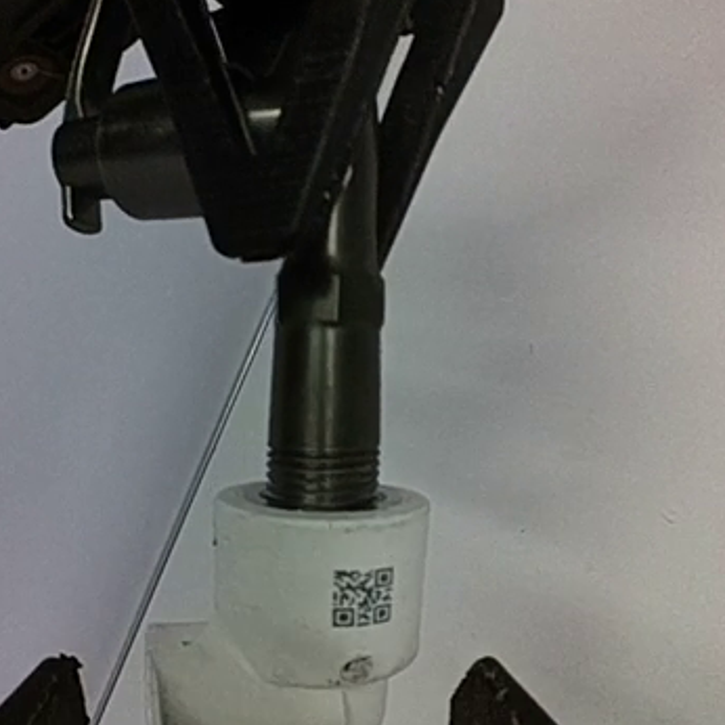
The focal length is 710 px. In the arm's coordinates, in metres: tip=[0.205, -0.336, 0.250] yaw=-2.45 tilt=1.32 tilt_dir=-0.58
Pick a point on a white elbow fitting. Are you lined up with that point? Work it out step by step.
White elbow fitting: at (265, 694)
Spot straight below the gripper: (345, 700)
Error right in the image ~ -0.010 m
Error up in the image ~ 0.002 m
Image right, in the arm's axes = (cos(yaw), sin(yaw)) = (cos(-2.45), sin(-2.45)) = (-0.770, -0.638)
Image up, in the arm's axes = (-sin(yaw), cos(yaw)) = (0.638, -0.770)
Move = error right * image right + error up * image up = -0.010 * (-0.770, -0.638) + 0.002 * (0.638, -0.770) = (0.009, 0.005) m
New position = tip + move = (0.205, -0.336) + (0.009, 0.005) = (0.214, -0.331) m
Length of the move = sqrt(0.009**2 + 0.005**2) = 0.010 m
Lined up (within 0.02 m)? 0.010 < 0.02, so yes
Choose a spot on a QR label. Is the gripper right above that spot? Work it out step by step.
QR label: at (363, 591)
Spot straight below the gripper: (345, 700)
Error right in the image ~ 0.009 m
Error up in the image ~ 0.014 m
Image right, in the arm's axes = (cos(yaw), sin(yaw)) = (cos(-2.45), sin(-2.45)) = (-0.770, -0.638)
Image up, in the arm's axes = (-sin(yaw), cos(yaw)) = (0.638, -0.770)
Move = error right * image right + error up * image up = 0.009 * (-0.770, -0.638) + 0.014 * (0.638, -0.770) = (0.002, -0.017) m
New position = tip + move = (0.205, -0.336) + (0.002, -0.017) = (0.207, -0.353) m
Length of the move = sqrt(0.002**2 + (-0.017)**2) = 0.017 m
Lined up (within 0.02 m)? 0.017 < 0.02, so yes
